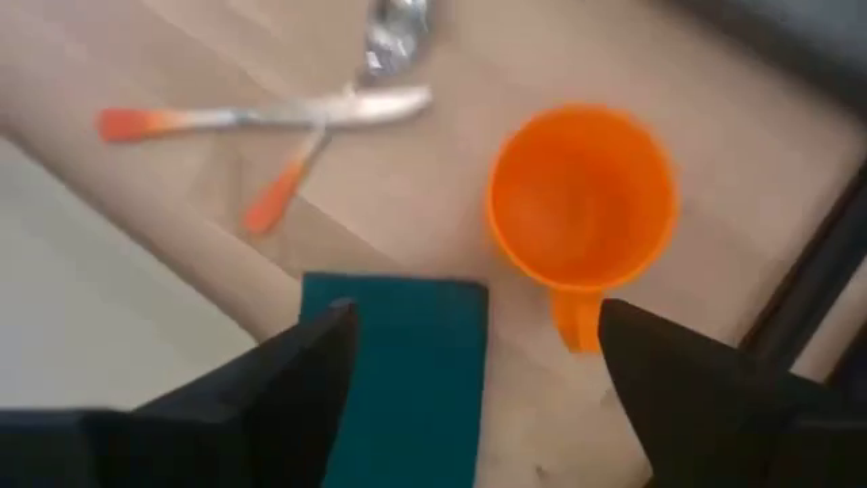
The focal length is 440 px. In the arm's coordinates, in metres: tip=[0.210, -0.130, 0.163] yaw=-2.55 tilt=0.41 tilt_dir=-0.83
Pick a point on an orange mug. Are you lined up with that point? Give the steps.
Orange mug: at (583, 201)
Spot straight below the gripper: (469, 283)
Error right in the picture ≈ 0.075 m
Error up in the picture ≈ 0.054 m
Picture right, in the arm's axes = (cos(yaw), sin(yaw)) = (cos(-2.55), sin(-2.55)) = (-0.830, -0.558)
Picture up, in the arm's axes = (-sin(yaw), cos(yaw)) = (0.558, -0.830)
Move = error right × picture right + error up × picture up = 0.075 × (-0.830, -0.558) + 0.054 × (0.558, -0.830) = (-0.032, -0.087) m
New position = tip + move = (0.210, -0.130) + (-0.032, -0.087) = (0.178, -0.217) m
Length of the move = √((-0.032)² + (-0.087)²) = 0.093 m
Lined up (within 0.02 m)? 0.093 ≥ 0.02, so no
